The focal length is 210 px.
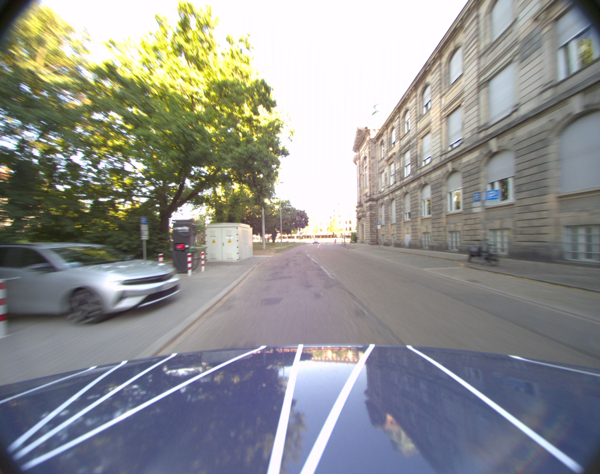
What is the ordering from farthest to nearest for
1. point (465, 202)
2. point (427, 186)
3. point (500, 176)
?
point (427, 186)
point (465, 202)
point (500, 176)

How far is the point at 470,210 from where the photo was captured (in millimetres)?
13366

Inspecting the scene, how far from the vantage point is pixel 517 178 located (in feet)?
34.0

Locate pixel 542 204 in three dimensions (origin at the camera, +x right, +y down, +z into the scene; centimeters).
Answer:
(1063, -155, 927)

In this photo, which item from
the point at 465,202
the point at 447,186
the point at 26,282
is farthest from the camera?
the point at 447,186

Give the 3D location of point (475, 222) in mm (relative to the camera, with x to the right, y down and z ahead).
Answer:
(10741, -1025, 13016)

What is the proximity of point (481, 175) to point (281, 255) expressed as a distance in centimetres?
1517

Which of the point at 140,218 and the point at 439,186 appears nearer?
the point at 140,218

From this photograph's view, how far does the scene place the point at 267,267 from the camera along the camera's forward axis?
1185cm

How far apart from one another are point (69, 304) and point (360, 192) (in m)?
37.7

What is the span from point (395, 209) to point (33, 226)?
2756 centimetres

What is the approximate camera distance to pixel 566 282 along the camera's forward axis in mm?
6611

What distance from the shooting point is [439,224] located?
16455 millimetres

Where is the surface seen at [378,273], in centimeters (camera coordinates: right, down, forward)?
(361, 158, 982)

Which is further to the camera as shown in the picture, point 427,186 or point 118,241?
point 427,186

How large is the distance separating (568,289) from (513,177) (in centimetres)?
764

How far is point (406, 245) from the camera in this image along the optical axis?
22.5m

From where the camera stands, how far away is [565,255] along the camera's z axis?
8.68 metres

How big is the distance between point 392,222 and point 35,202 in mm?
28095

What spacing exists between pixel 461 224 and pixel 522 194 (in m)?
4.43

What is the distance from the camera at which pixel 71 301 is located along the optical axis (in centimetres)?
382

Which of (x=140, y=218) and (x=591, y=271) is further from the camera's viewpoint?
(x=140, y=218)

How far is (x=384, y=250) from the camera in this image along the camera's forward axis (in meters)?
22.8
